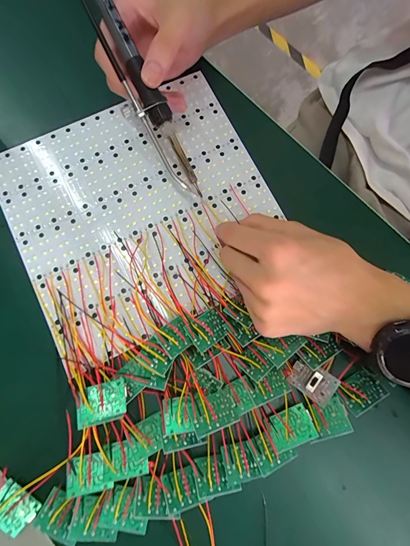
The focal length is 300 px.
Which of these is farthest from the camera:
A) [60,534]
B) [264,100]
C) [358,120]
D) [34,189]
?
[264,100]

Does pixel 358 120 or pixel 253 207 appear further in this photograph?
pixel 358 120

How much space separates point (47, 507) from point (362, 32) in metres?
1.847

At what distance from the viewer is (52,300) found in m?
0.266

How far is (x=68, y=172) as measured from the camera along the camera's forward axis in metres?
0.291

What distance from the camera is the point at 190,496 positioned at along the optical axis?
0.227 meters

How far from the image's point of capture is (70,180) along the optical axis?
0.952 feet

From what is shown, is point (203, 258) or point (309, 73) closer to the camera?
point (203, 258)

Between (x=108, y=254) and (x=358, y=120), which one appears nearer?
(x=108, y=254)

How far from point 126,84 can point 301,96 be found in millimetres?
1174

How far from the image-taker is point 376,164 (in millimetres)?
414

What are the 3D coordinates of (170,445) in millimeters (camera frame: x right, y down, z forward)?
(-26, 132, 229)

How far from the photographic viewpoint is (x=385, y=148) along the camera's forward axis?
39.2 centimetres

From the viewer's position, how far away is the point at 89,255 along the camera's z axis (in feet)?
0.906

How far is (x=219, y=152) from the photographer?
0.990 feet

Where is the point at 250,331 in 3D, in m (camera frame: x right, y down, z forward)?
(0.038, 0.049, 0.252)

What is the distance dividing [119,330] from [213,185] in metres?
0.162

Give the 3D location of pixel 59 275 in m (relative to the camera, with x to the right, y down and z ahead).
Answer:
(-0.134, 0.002, 0.272)

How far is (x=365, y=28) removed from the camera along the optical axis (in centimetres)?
132.9

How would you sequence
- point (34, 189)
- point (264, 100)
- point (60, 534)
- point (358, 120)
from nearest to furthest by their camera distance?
point (60, 534) → point (34, 189) → point (358, 120) → point (264, 100)

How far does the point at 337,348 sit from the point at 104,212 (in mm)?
243

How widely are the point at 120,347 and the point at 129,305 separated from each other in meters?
0.037

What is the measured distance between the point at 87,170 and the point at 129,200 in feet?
0.173
